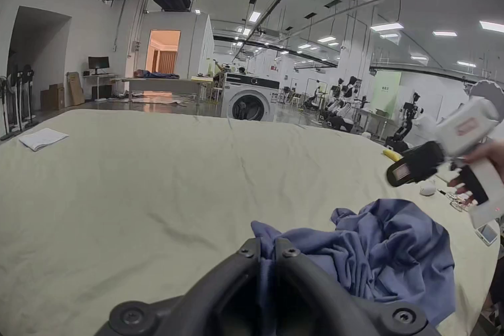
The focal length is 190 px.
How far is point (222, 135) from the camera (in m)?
0.666
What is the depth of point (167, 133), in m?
0.590
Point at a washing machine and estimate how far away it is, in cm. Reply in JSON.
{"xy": [249, 95], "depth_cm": 192.8}
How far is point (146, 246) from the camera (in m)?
0.197
